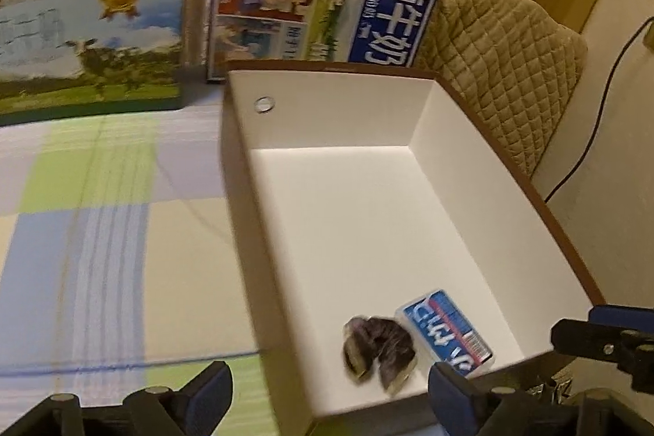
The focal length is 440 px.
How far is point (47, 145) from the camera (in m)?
0.419
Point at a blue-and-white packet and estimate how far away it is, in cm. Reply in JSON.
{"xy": [444, 332], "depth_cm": 34.6}
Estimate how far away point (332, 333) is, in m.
0.362
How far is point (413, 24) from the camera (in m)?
0.499
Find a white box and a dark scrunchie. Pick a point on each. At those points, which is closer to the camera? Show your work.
White box: at (459, 220), depth ≈ 46.6 cm
Dark scrunchie: at (377, 353), depth ≈ 32.7 cm
Depths: 32.7 < 46.6
Answer: dark scrunchie
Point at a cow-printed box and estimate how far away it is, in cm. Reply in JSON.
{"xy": [81, 29], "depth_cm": 36.9}
